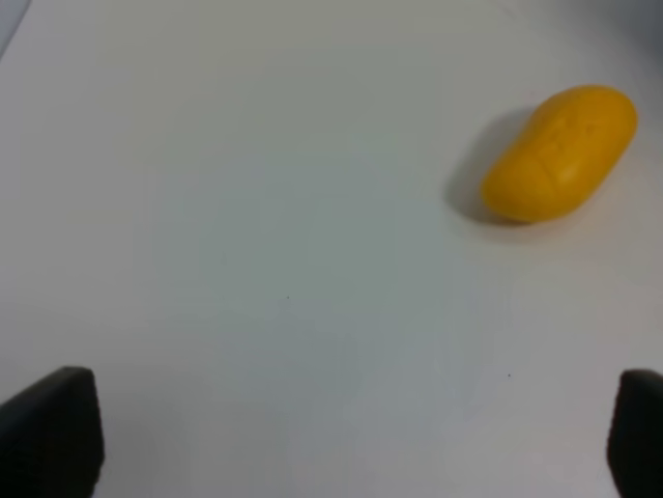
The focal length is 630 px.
point (616,193) depth (from camera) (inches): 17.3
mango (x, y): (559,155)
pixel of the tape: not in this picture
depth at point (459,112) (inches): 18.3
